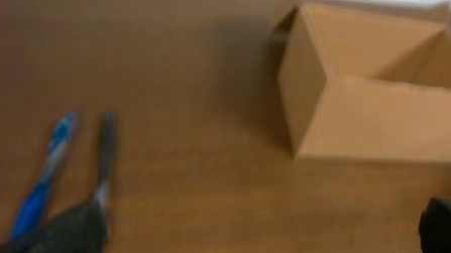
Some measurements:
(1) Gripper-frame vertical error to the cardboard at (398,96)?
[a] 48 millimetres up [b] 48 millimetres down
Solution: b
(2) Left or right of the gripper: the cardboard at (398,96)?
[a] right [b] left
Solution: a
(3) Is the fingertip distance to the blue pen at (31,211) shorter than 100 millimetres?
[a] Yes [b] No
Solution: b
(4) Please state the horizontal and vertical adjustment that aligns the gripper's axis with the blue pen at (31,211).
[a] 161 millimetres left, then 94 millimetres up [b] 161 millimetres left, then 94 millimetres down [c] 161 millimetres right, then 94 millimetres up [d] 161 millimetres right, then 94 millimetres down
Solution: b
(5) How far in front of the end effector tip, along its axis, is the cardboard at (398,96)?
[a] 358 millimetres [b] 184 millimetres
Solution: b
